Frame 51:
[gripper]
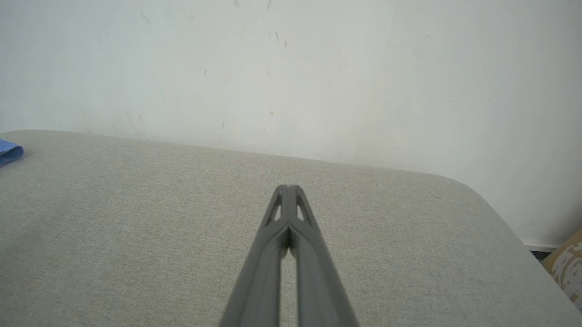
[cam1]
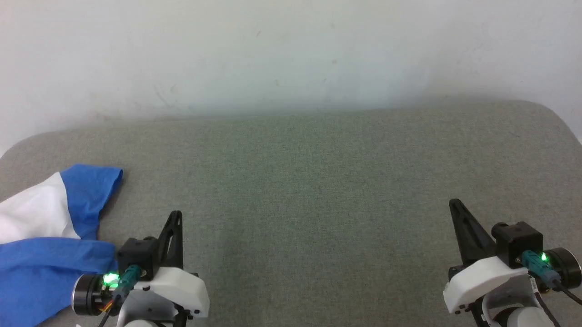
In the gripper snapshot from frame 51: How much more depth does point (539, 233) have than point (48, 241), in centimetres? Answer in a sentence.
It's 40.2 centimetres farther away.
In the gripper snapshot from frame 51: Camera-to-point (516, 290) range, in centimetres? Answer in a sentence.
I'd estimate 24.5 centimetres.
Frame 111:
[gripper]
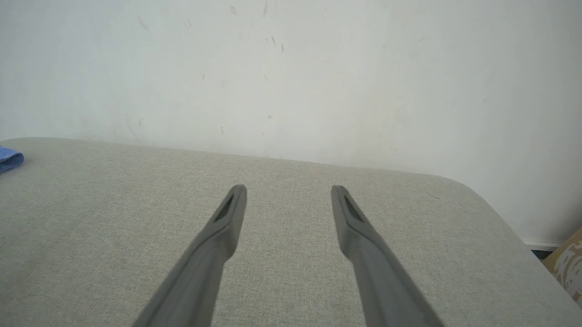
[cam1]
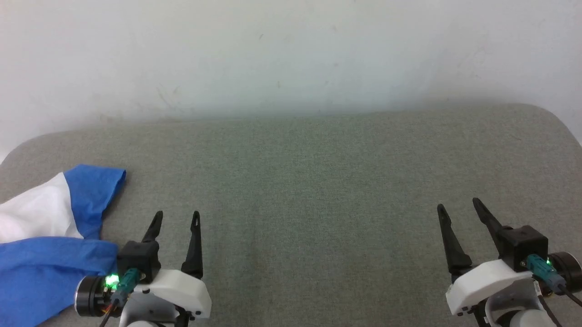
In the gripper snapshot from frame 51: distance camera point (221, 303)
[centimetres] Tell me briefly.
Approximately 20.7 centimetres.
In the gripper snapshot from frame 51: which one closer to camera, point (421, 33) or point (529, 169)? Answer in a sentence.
I'd say point (421, 33).
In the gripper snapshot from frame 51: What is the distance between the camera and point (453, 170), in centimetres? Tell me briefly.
About 56.8 centimetres from the camera.
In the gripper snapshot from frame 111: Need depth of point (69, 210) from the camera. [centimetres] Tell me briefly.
Estimated at 29.1 centimetres.
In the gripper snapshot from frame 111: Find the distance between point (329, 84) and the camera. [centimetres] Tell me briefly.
Roughly 49.4 centimetres from the viewpoint.
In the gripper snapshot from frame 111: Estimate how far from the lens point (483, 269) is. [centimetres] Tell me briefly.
Close to 26.4 centimetres.
